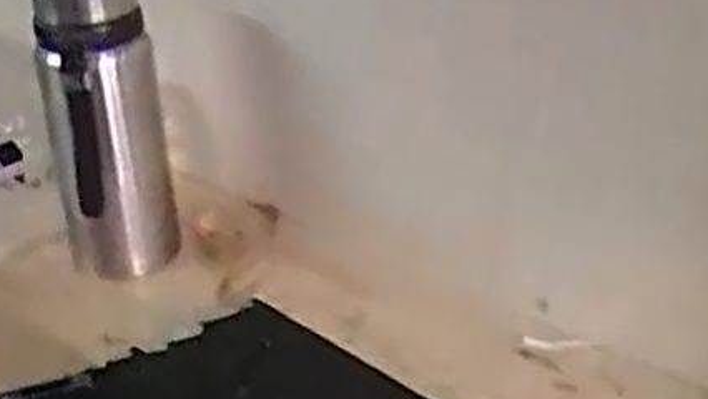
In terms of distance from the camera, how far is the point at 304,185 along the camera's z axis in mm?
945

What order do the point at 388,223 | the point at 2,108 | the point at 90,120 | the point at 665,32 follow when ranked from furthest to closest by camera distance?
the point at 2,108, the point at 388,223, the point at 90,120, the point at 665,32

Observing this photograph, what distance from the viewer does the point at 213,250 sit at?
856 millimetres

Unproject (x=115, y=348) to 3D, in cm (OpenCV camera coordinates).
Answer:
(-15.6, 9.7, 73.3)

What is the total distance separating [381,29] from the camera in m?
0.804

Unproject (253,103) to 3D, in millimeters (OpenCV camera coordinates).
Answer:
(-84, -80, 938)

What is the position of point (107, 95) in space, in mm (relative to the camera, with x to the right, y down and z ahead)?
(-174, -73, 792)

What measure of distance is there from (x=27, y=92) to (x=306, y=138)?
318 mm

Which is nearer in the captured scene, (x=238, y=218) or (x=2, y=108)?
(x=238, y=218)

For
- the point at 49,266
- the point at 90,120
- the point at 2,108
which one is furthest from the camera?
the point at 2,108

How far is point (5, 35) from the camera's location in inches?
42.35

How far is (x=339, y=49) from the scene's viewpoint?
0.861m

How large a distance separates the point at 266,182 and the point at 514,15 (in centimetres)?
33.9

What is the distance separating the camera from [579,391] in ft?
2.140

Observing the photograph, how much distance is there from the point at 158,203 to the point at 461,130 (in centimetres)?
23.2

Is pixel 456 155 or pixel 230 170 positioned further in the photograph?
pixel 230 170

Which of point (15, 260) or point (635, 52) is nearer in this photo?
point (635, 52)

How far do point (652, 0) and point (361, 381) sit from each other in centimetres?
27.9

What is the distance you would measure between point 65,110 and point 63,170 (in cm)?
5.7

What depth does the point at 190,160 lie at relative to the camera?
39.48 inches

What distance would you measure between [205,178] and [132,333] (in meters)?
0.275

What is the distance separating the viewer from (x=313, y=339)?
2.393 feet

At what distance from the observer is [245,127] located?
3.126ft
